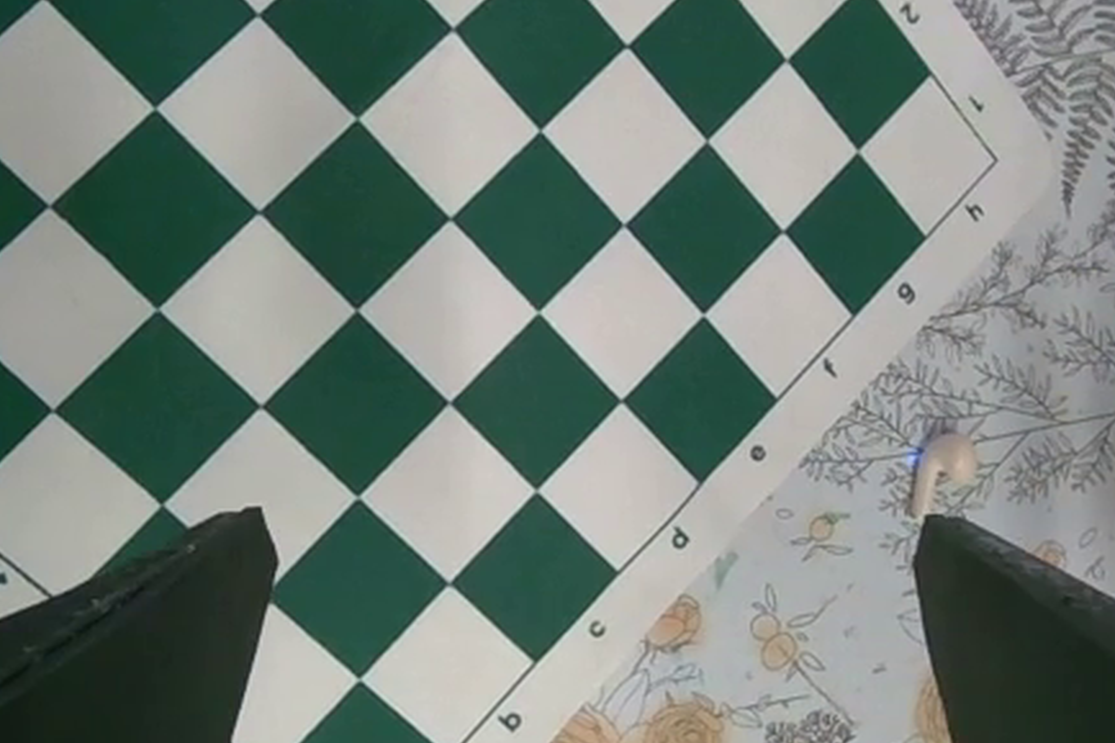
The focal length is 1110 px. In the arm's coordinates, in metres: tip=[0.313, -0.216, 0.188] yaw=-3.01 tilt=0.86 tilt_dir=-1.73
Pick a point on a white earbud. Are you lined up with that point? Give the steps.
White earbud: pixel (949, 451)
Where the gripper would land if lowered straight down: (396, 428)
Gap right in the image ≈ 0.179 m
Gap up in the image ≈ -0.012 m
Image right, in the arm's axes = (cos(yaw), sin(yaw)) = (cos(-3.01), sin(-3.01)) = (-0.991, -0.131)
Image up, in the arm's axes = (-sin(yaw), cos(yaw)) = (0.131, -0.991)
Move = gap right × image right + gap up × image up = 0.179 × (-0.991, -0.131) + (-0.012) × (0.131, -0.991) = (-0.179, -0.012) m
New position = tip + move = (0.313, -0.216) + (-0.179, -0.012) = (0.134, -0.228) m
Distance to move = √((-0.179)² + (-0.012)²) = 0.179 m
Lined up (within 0.02 m)? 0.179 ≥ 0.02, so no
